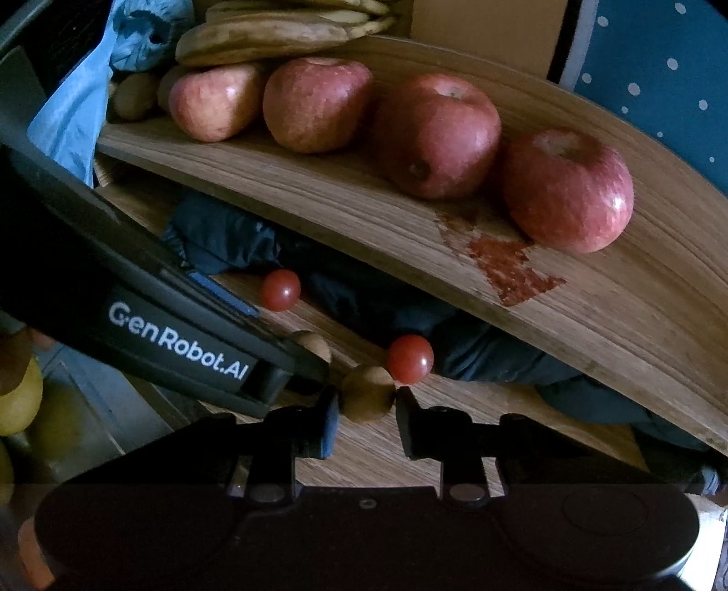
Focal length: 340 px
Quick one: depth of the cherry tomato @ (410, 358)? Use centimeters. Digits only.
16.9
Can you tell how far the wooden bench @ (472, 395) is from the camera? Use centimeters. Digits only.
17.8
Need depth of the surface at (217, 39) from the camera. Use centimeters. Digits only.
12.3
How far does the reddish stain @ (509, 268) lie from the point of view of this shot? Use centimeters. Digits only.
14.3
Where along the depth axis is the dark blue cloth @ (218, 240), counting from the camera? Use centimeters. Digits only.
19.4
